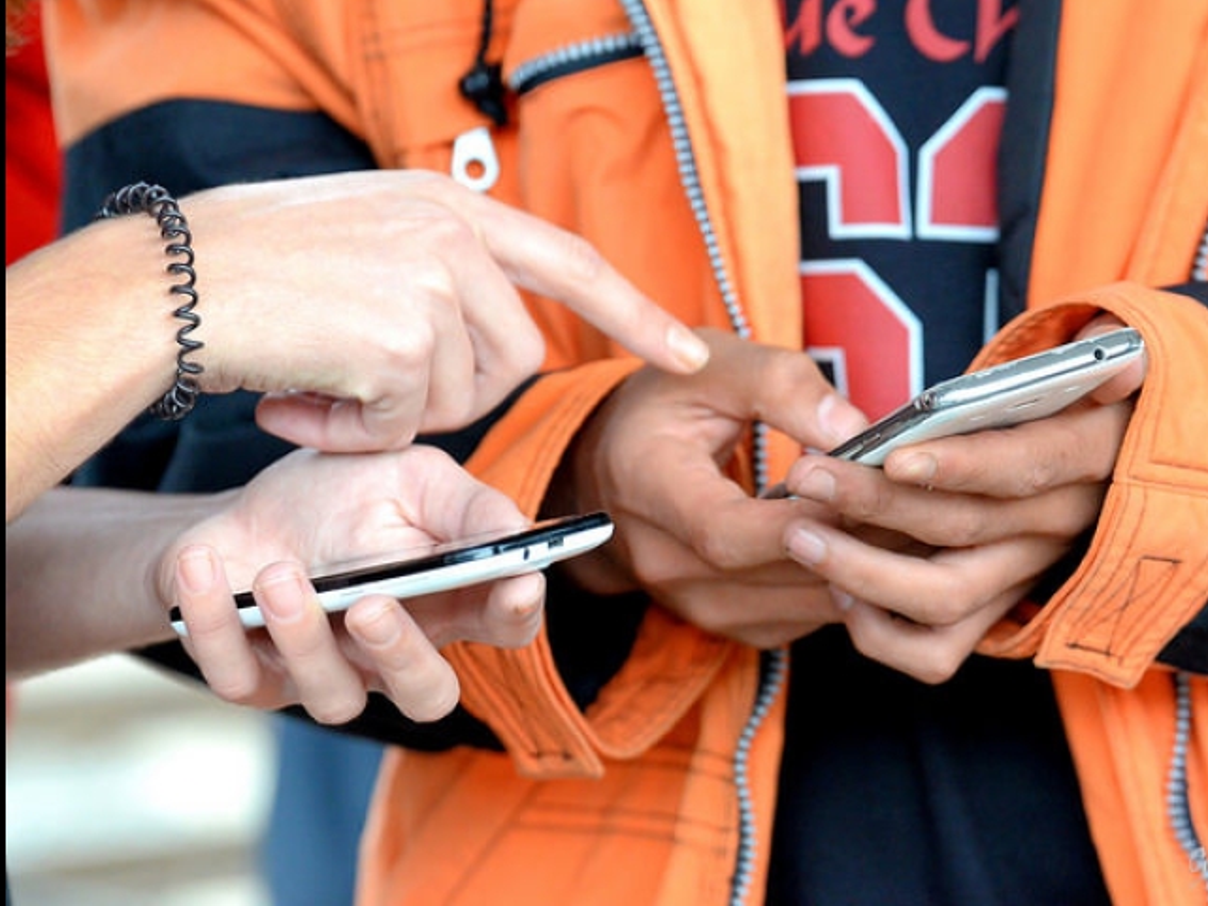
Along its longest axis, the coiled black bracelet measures 6.8cm.
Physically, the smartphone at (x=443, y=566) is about 12.7cm in length.
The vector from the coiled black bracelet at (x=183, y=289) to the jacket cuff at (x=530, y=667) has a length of 16.9cm.
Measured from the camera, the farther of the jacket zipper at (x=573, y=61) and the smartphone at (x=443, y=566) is the jacket zipper.
